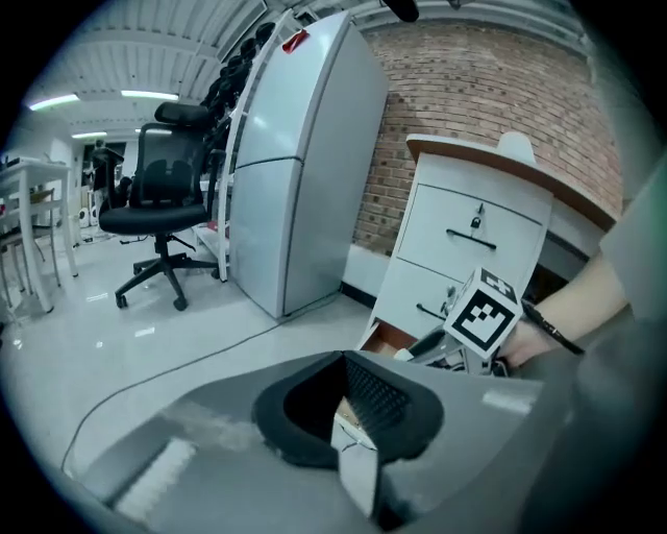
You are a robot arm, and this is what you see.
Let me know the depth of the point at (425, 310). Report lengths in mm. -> 343 mm
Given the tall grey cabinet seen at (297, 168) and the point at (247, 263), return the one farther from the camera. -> the point at (247, 263)
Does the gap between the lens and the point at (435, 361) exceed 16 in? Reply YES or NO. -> NO
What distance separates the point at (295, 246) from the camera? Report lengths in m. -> 0.614 m
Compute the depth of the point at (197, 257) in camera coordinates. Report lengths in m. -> 1.111 m
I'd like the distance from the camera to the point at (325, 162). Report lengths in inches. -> 22.1 in
